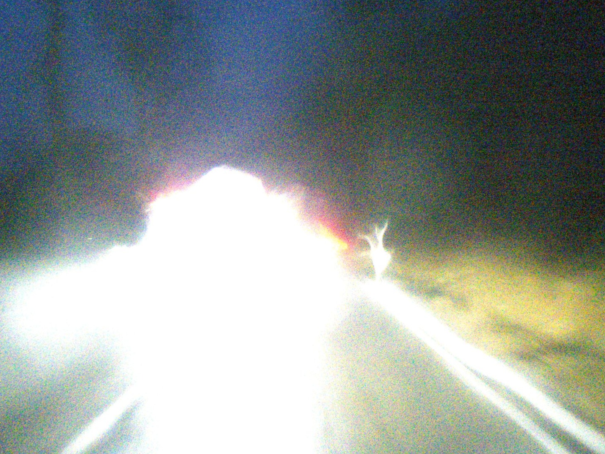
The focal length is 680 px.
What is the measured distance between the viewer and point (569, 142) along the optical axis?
69.0ft

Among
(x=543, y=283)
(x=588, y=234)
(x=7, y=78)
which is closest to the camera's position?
(x=543, y=283)

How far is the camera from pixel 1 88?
76.5 ft

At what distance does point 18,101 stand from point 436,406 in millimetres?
21088

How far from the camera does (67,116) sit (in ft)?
85.7

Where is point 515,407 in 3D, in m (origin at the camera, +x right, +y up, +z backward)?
(1.94, -1.57, -6.12)

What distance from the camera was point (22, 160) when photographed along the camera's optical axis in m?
23.8

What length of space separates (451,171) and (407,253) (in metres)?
9.91

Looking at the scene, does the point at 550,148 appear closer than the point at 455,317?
No

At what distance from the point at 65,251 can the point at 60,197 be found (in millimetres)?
2119

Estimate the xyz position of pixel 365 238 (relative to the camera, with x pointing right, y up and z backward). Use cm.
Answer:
(221, -38, -2363)

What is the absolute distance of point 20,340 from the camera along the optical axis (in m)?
9.69

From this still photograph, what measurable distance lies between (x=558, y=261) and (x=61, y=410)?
9624 mm

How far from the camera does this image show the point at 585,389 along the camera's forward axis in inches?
229

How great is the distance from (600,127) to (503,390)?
16.4 m

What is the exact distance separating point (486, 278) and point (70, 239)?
1702cm

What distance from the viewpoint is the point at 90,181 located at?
2669cm

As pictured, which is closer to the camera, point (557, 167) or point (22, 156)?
point (557, 167)

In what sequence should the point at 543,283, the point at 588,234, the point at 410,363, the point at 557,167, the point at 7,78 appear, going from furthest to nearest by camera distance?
the point at 7,78, the point at 557,167, the point at 588,234, the point at 543,283, the point at 410,363

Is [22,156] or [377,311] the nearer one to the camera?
[377,311]

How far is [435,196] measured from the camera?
3123cm

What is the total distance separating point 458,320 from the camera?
10.0 metres

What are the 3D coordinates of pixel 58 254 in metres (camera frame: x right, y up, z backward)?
(-8.98, -0.97, -25.15)
